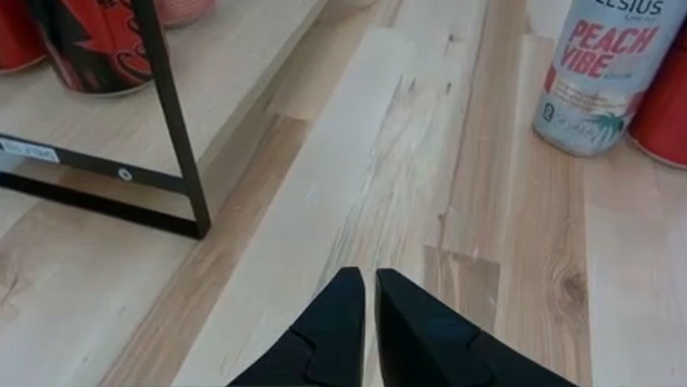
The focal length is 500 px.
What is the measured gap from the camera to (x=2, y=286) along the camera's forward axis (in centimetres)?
24.0

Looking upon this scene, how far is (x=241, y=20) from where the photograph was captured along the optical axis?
1.142 feet

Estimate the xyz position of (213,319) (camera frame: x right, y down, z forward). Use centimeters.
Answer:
(-6.2, 6.0, 23.2)

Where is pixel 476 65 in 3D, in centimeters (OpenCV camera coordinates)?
(10.5, -10.1, 40.1)

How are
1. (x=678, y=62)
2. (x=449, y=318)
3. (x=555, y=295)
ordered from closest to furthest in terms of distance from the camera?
1. (x=449, y=318)
2. (x=555, y=295)
3. (x=678, y=62)

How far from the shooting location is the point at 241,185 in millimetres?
297

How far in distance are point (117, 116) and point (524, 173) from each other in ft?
0.79

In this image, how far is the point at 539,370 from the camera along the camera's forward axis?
6.4cm

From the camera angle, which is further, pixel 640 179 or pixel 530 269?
pixel 640 179

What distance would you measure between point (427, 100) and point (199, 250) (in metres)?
0.20

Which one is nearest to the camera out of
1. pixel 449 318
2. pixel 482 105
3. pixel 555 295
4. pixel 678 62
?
pixel 449 318

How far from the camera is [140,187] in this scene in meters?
0.29

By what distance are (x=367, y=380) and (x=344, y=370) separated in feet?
0.54

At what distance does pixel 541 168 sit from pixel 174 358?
9.41 inches

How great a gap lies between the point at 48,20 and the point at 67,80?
0.04 metres

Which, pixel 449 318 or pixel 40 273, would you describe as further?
pixel 40 273

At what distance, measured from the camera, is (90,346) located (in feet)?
0.72

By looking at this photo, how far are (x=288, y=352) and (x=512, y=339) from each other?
190 millimetres

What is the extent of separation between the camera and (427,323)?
0.08m

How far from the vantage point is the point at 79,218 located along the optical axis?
27.4cm

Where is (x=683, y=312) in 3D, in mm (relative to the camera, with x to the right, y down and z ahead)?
(165, 58, 246)

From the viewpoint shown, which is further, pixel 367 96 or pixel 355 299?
pixel 367 96

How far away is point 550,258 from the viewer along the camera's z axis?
0.27 metres
